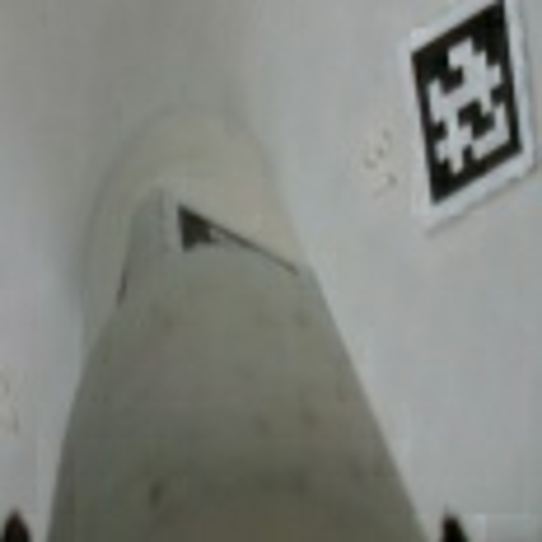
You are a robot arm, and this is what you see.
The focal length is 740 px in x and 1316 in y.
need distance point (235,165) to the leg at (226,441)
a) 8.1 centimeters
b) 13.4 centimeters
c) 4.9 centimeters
a) 8.1 centimeters
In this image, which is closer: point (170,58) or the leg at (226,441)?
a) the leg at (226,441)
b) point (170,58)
a) the leg at (226,441)
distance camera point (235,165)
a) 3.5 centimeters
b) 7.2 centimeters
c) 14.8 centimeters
c) 14.8 centimeters
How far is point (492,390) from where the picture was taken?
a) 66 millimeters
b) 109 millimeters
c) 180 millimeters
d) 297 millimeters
c) 180 millimeters
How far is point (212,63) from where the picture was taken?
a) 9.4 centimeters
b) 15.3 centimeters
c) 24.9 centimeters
b) 15.3 centimeters
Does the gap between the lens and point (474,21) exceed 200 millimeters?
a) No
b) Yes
a) No
